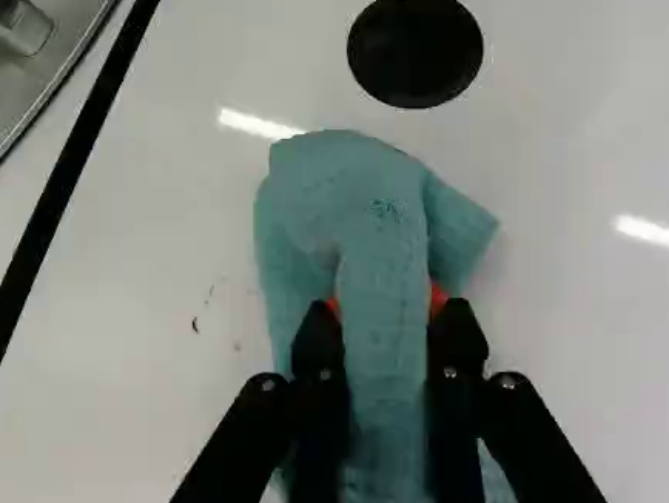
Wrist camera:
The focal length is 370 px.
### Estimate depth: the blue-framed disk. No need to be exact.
I don't see any blue-framed disk in this image.

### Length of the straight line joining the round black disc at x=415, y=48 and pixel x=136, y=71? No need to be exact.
7 inches

